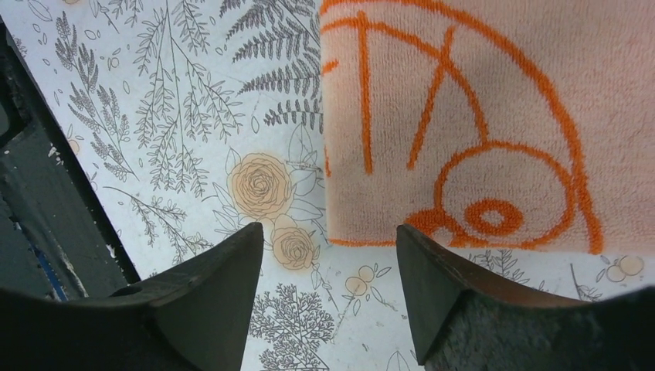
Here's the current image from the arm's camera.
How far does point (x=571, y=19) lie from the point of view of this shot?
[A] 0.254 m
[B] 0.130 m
B
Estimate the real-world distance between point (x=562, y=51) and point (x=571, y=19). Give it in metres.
0.012 m.
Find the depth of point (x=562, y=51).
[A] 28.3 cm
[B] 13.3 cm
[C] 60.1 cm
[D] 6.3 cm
B
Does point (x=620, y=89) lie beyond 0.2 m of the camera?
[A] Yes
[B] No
B
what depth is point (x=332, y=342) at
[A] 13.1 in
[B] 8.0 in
B
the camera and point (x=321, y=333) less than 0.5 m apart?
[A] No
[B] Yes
B
